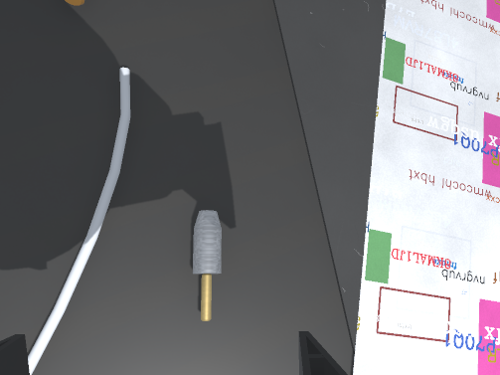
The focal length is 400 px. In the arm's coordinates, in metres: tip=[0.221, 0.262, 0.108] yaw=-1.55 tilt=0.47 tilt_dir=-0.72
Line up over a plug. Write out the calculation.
Plug: at (207, 256)
Where the gripper would land: (156, 333)
Gap right in the image ≈ 0.018 m
Gap up in the image ≈ 0.030 m
Image right, in the arm's axes = (cos(yaw), sin(yaw)) = (cos(-1.55), sin(-1.55)) = (0.021, -1.000)
Image up, in the arm's axes = (-sin(yaw), cos(yaw)) = (1.000, 0.021)
Move = gap right × image right + gap up × image up = 0.018 × (0.021, -1.000) + 0.030 × (1.000, 0.021) = (0.030, -0.017) m
Goal = tip + move = (0.221, 0.262) + (0.030, -0.017) = (0.251, 0.245) m
Length of the move = √(0.030² + (-0.017)²) = 0.034 m
Lined up before the move (within 0.02 m)? 0.034 ≥ 0.02, so no
